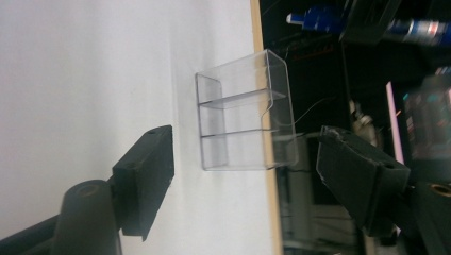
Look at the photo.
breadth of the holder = 12 centimeters
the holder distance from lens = 26 centimeters
